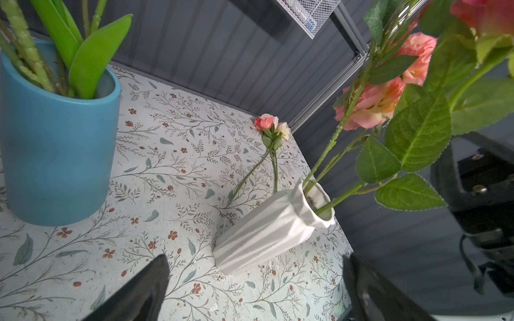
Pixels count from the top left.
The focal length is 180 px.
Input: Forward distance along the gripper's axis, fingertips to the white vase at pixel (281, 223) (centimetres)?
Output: It's 12.6 cm.
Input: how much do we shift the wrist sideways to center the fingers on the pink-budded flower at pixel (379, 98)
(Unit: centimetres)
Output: 13.3 cm right.
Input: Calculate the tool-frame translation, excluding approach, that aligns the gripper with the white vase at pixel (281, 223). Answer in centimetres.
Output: It's 3.6 cm right and 9.7 cm down in the gripper's frame.
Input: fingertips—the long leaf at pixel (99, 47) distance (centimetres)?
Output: Something like 19.7 cm.
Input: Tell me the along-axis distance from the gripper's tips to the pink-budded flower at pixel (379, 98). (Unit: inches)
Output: Approximately 5.4 in.
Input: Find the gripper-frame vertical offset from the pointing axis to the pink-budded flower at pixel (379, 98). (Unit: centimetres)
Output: Move 5.7 cm up.
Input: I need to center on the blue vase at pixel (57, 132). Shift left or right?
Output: Hmm, left.
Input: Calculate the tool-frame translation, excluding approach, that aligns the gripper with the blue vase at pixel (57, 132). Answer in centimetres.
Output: In the end effector's frame, pointing the fingers straight at the blue vase at pixel (57, 132) calls for a shift of 16.8 cm left and 4.0 cm up.
